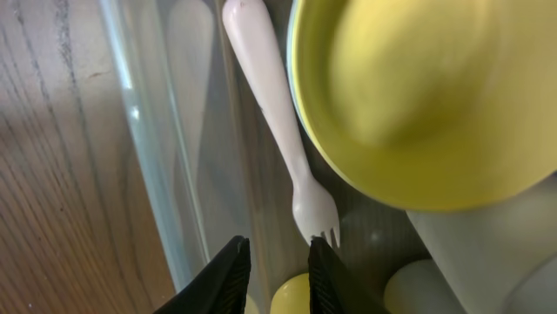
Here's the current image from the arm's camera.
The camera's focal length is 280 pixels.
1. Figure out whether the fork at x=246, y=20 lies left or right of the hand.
The answer is left.
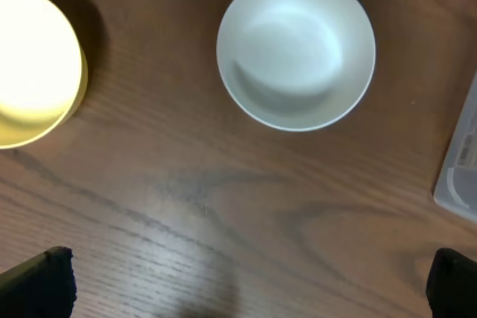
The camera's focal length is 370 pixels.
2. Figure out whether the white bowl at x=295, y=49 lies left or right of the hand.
The answer is right.
